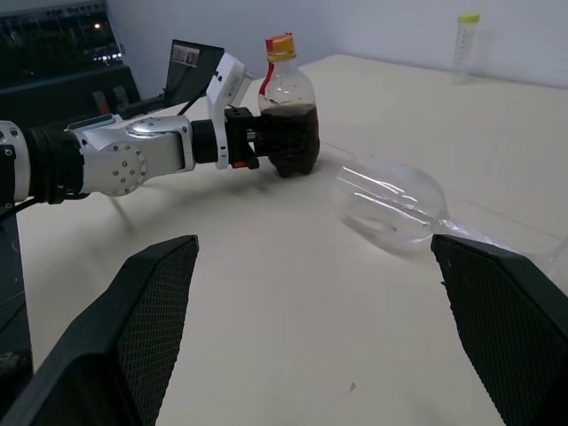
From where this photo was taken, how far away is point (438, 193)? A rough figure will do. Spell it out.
Thirty-one centimetres.
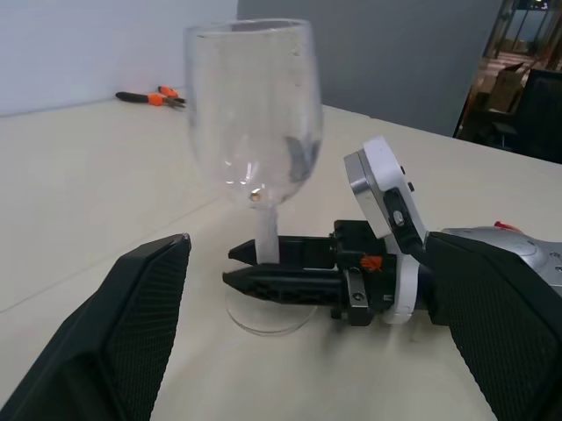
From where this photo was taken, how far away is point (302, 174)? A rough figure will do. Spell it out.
Nineteen centimetres.
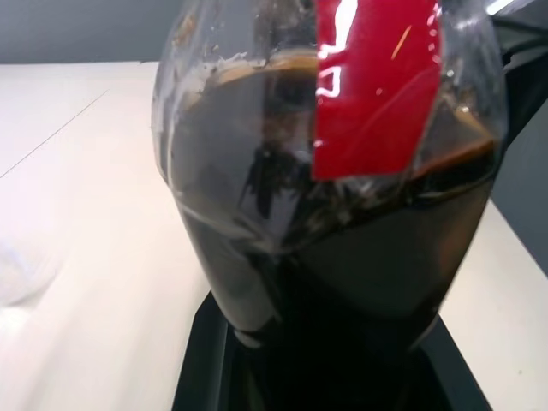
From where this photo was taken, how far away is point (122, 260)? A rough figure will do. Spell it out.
Twenty-one centimetres.
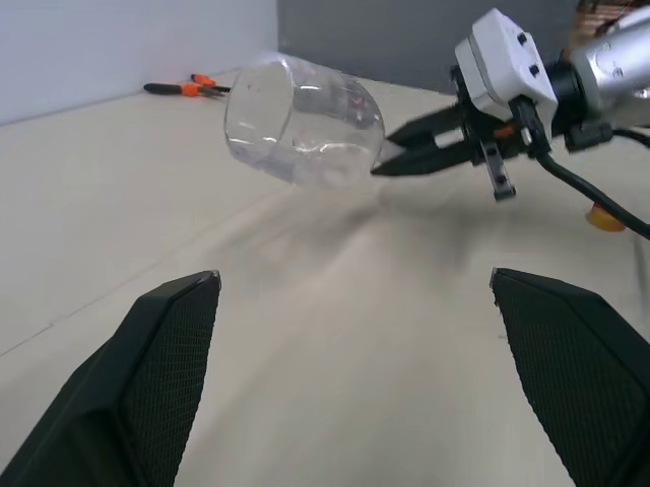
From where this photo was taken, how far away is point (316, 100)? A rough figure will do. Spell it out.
Twenty-three centimetres.
